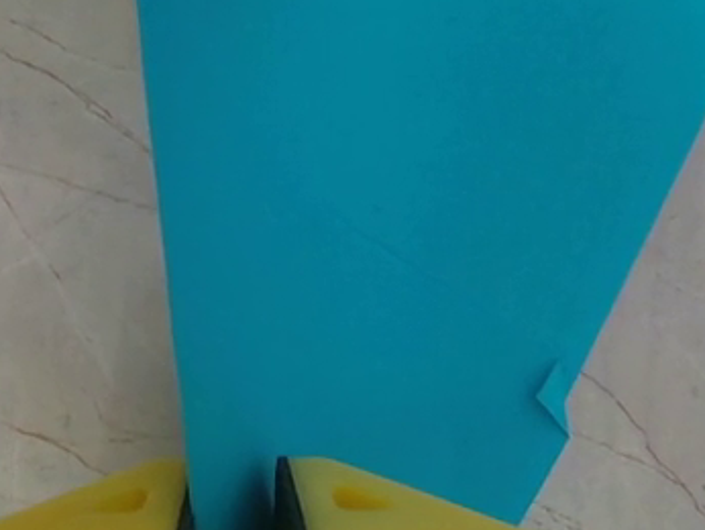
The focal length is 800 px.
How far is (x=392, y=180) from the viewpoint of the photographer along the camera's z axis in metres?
0.113

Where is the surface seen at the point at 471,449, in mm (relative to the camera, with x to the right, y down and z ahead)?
(16, 25, 117)

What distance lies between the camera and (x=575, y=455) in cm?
12.2

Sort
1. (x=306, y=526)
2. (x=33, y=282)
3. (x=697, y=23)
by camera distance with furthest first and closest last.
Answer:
(x=697, y=23) → (x=33, y=282) → (x=306, y=526)

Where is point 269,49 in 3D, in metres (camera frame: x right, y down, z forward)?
(-0.011, -0.030, 0.108)

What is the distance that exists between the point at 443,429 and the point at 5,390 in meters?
0.060

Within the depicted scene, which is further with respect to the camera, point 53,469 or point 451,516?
point 53,469

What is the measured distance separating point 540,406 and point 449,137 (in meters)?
0.040

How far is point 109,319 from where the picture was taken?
0.105 m

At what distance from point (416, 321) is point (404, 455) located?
0.73 inches

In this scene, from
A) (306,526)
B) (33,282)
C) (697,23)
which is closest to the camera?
(306,526)

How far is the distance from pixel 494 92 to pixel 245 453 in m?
0.061

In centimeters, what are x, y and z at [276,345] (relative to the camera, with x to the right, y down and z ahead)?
(-1.1, 1.1, 11.0)

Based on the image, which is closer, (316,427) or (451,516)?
(451,516)

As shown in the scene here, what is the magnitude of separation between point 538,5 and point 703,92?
1.14 inches

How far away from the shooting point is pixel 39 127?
10.2cm

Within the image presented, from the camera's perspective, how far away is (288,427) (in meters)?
0.111

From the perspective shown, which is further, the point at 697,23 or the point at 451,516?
the point at 697,23

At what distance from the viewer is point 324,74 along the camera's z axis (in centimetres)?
11.0

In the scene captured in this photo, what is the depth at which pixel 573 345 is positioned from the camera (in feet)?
0.398

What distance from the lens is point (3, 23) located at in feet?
0.330

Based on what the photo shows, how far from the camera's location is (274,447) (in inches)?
4.35

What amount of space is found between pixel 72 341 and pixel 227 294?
0.071 feet
